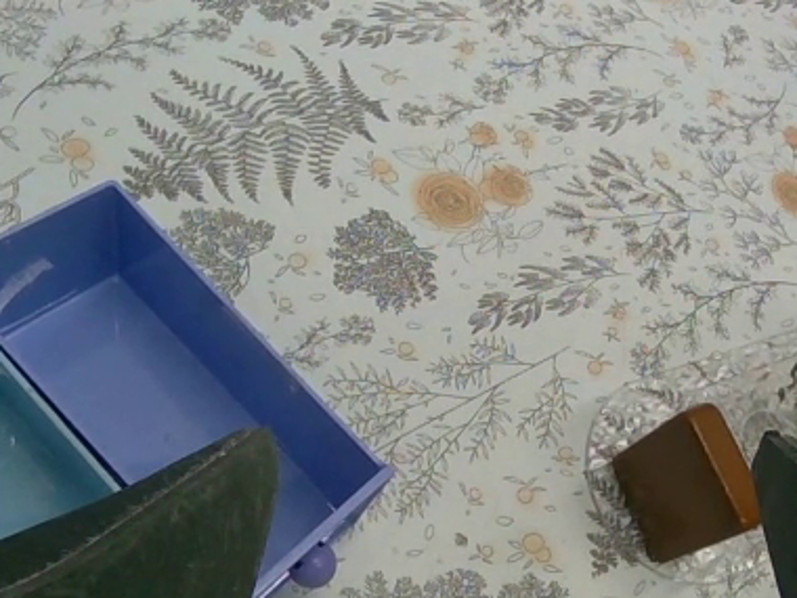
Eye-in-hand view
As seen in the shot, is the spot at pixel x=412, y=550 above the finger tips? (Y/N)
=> N
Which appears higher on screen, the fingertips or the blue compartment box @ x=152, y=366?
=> the blue compartment box @ x=152, y=366
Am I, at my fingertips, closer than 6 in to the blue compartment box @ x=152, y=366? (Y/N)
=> N
